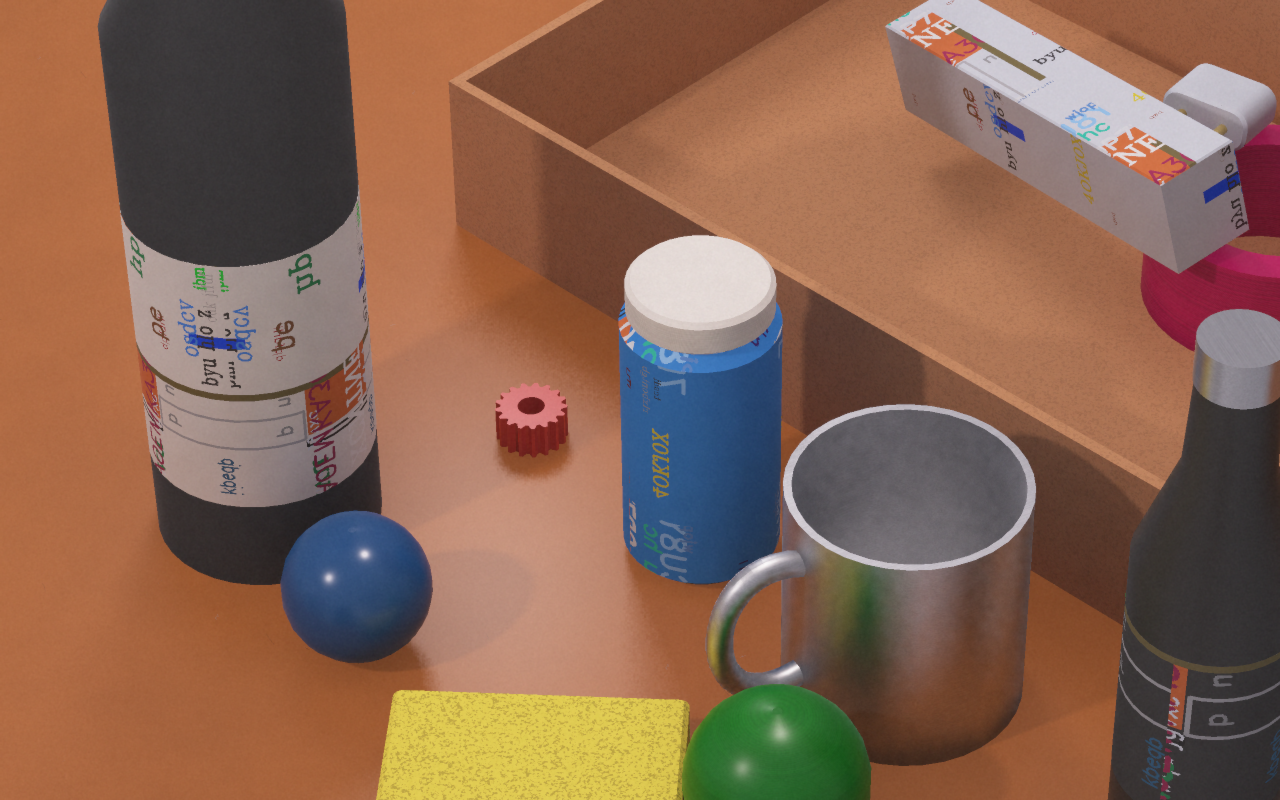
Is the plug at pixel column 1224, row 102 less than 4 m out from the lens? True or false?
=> True.
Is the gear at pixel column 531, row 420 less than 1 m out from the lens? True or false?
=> False.
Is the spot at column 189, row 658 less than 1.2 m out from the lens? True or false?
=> False.
